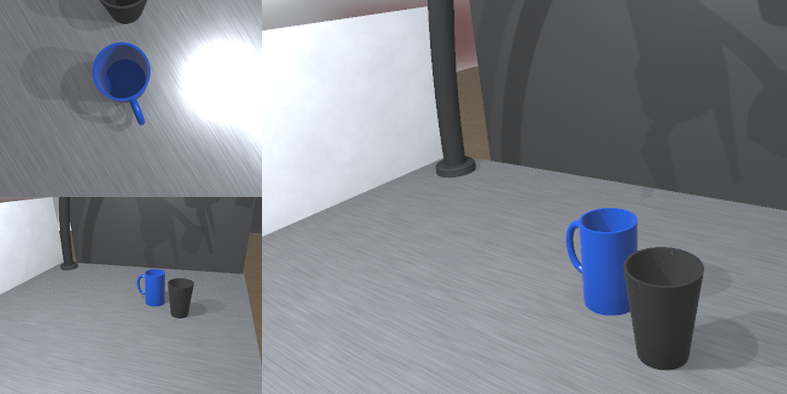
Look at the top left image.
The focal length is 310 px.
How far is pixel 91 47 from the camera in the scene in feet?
1.59

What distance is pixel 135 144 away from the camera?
0.48 metres

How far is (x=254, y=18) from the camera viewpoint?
0.48 m

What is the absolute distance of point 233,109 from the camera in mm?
478

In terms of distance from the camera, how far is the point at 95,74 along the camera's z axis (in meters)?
0.37

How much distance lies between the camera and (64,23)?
0.49 metres
